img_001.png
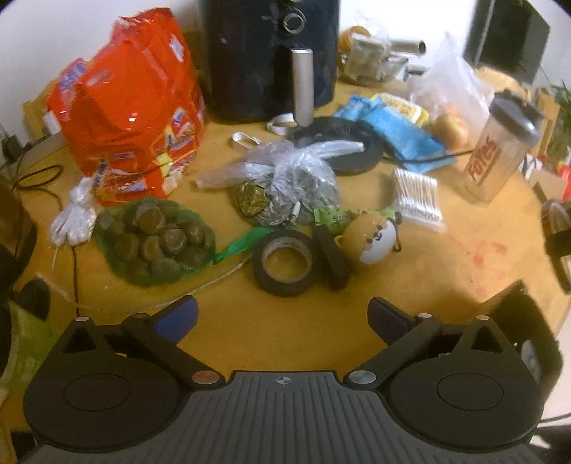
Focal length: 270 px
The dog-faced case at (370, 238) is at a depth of 249 millimeters.
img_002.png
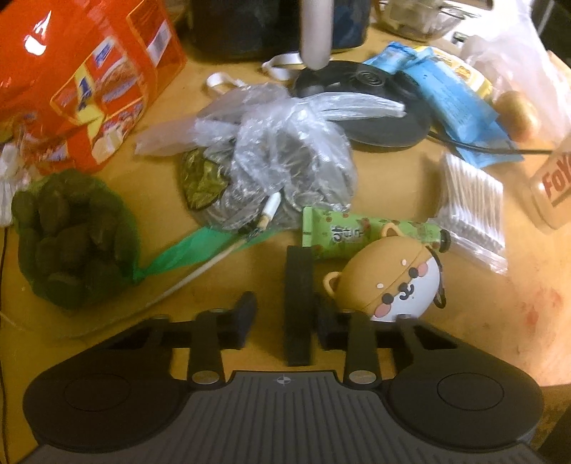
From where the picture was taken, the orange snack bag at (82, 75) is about 119 millimeters away.
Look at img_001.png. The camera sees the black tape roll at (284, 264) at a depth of 279 millimeters.
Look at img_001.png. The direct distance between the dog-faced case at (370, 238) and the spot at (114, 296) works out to 282 millimeters.
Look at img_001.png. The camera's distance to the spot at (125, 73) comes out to 177 millimeters.
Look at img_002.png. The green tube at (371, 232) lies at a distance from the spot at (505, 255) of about 129 millimeters.
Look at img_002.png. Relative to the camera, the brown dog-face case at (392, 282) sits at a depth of 124 millimeters.
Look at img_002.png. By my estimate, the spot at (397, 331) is 81 millimeters from the camera.
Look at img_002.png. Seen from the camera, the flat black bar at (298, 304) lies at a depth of 131 millimeters.
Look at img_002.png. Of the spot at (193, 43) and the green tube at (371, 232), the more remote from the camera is the spot at (193, 43).
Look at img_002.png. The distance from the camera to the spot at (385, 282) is 125 millimeters.
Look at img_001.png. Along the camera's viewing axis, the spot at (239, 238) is 290 millimeters out.
